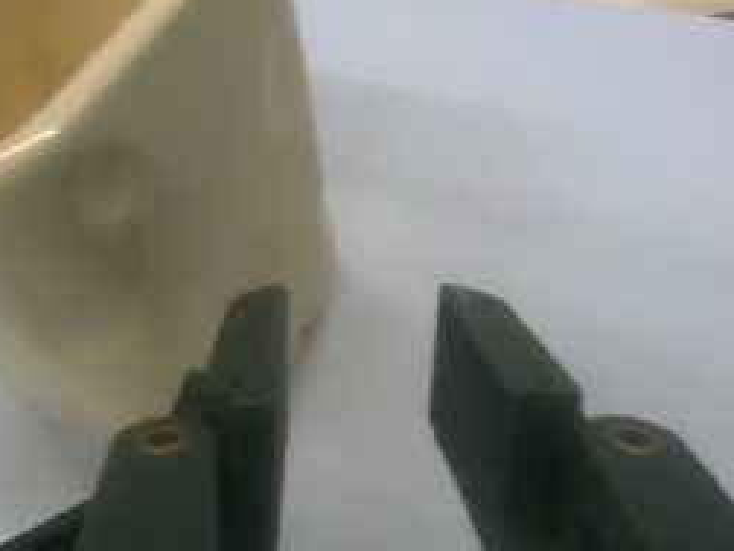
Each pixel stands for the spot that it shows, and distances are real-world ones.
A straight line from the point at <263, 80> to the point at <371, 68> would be 14.3 centimeters long.
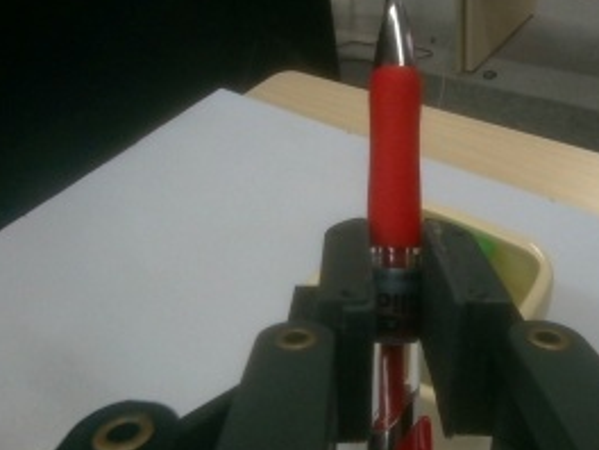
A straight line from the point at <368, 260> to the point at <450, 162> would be 37.9 centimeters long.
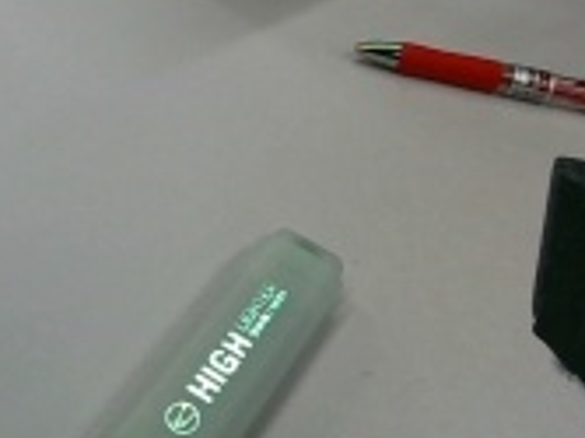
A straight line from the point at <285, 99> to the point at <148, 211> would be 7.6 centimeters long.
